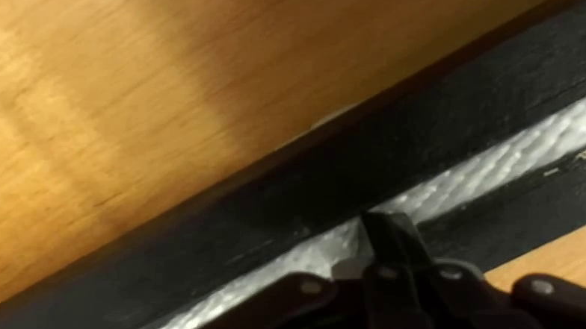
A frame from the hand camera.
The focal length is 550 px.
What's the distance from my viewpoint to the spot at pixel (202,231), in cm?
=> 16.4
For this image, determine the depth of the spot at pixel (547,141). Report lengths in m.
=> 0.159
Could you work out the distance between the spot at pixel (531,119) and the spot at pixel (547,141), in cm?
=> 0.9
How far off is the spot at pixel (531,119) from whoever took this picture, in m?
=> 0.156
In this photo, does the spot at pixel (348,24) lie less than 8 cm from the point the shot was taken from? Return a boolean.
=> False
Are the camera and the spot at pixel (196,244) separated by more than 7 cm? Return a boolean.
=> True
